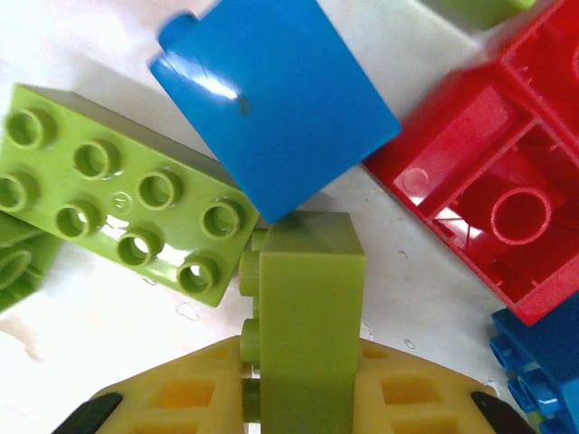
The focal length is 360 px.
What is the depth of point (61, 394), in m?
0.124
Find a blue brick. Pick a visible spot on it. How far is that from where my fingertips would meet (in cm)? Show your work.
Where the fingertips would meet: pixel (292, 355), depth ≈ 9.3 cm
Blue brick: pixel (262, 74), depth ≈ 6.5 cm
Ahead = object depth - fingertip depth = 6.5 - 9.3 = -2.8 cm
Right of the fingertips ≈ -0.6 cm
Down from the fingertips ≈ -6.2 cm
Straight-line distance = sqrt(ahead^2 + right^2 + down^2) = sqrt((-2.8)^2 + (-0.6)^2 + (-6.2)^2) = 6.8 cm
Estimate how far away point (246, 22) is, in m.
0.063
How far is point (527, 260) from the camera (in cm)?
8.5
